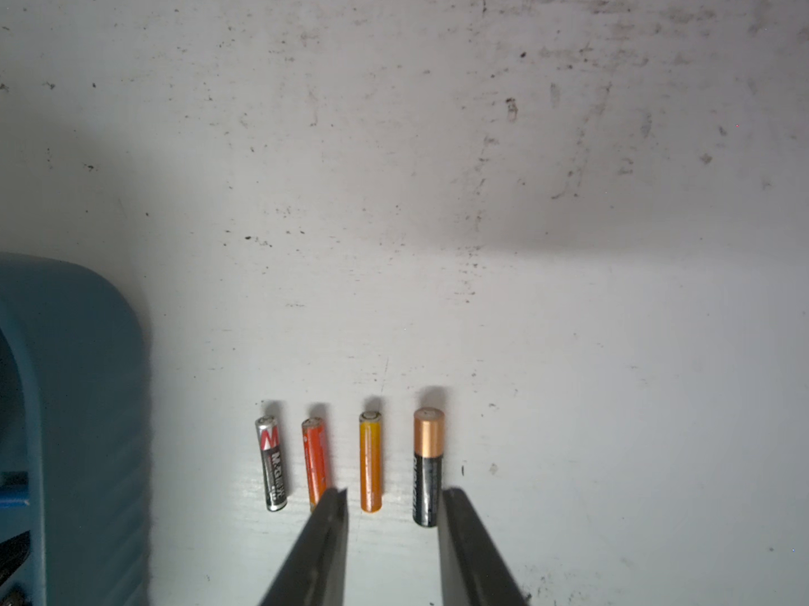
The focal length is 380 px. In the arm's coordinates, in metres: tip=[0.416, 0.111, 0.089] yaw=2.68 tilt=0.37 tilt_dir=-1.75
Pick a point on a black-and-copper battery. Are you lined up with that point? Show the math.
Black-and-copper battery: pixel (429, 426)
Going straight down, the gripper lands at: (404, 392)
Error right in the image ≈ 0.012 m
Error up in the image ≈ -0.010 m
Image right, in the arm's axes = (cos(yaw), sin(yaw)) = (cos(2.68), sin(2.68)) = (-0.895, 0.445)
Image up, in the arm's axes = (-sin(yaw), cos(yaw)) = (-0.445, -0.895)
Move = error right × image right + error up × image up = 0.012 × (-0.895, 0.445) + (-0.010) × (-0.445, -0.895) = (-0.006, 0.014) m
Target = tip + move = (0.416, 0.111) + (-0.006, 0.014) = (0.410, 0.125) m
Length of the move = √((-0.006)² + 0.014²) = 0.015 m
Lined up (within 0.02 m)? 0.015 < 0.02, so yes
